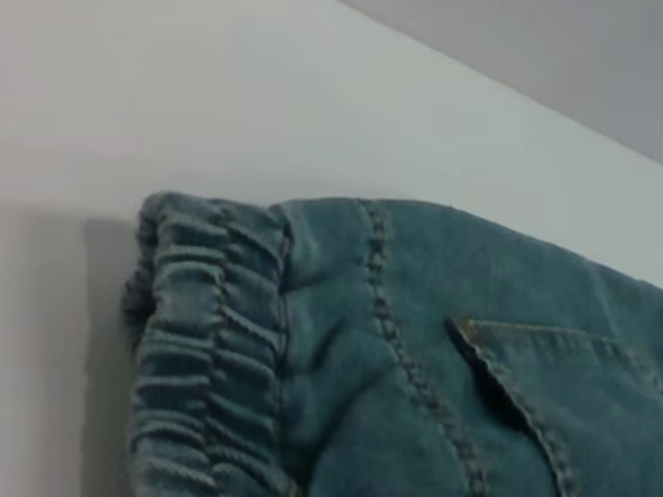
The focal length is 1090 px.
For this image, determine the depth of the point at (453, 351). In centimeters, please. Close to 32.3 centimeters.
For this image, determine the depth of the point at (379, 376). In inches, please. 11.4 inches from the camera.
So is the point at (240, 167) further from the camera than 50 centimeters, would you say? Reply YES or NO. NO
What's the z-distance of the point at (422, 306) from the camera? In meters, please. I'd estimate 0.325 meters.
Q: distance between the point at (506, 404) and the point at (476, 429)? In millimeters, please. Somewhere around 23 millimeters.
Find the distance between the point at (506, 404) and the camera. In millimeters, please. Depth: 317 millimeters.
